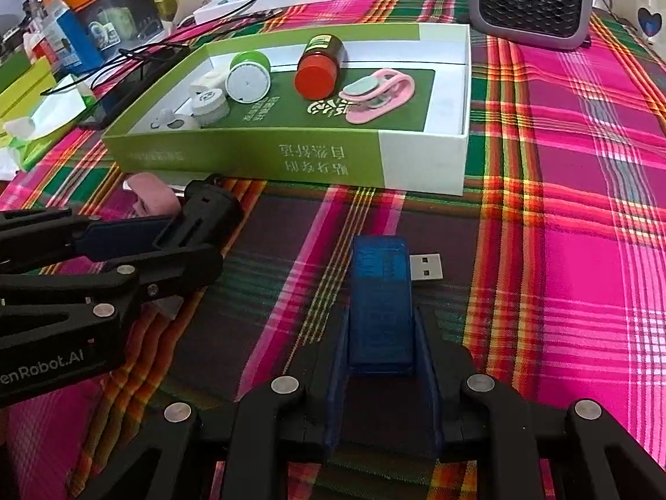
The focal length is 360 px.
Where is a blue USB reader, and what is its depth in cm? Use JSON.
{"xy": [381, 335], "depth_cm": 11.2}
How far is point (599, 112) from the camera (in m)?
0.205
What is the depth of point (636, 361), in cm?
10.4
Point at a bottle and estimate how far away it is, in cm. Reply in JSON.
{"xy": [323, 54], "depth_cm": 21.9}
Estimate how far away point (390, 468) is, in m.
0.095
